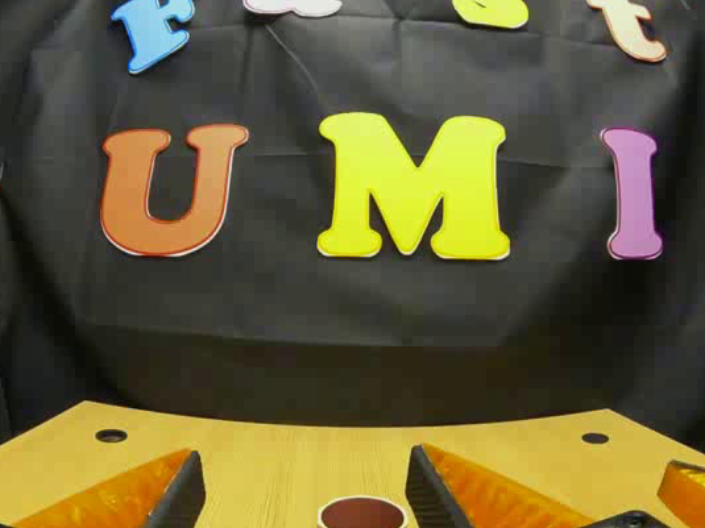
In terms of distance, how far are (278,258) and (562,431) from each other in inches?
23.97

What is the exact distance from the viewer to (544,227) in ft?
2.355

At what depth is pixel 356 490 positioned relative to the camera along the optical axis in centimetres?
46.0

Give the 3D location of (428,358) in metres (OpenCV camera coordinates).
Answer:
(0.130, 0.179, 0.682)

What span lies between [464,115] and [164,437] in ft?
2.673

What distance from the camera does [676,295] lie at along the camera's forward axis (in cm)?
69.4

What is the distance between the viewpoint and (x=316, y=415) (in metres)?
0.665

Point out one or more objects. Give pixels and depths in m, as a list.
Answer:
- desk [252, 485]: 0.451 m

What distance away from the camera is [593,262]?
710mm

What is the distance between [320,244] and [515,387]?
45.4 cm

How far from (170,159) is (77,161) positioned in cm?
19.6

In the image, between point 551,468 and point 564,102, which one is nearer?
point 551,468

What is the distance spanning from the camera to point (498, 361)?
692 millimetres

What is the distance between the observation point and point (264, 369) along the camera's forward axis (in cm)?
66.3

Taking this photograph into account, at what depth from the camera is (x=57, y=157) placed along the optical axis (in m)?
0.639

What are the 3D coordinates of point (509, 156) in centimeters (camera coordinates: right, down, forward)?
(29.5, -22.9, 72.6)

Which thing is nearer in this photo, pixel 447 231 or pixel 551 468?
pixel 551 468
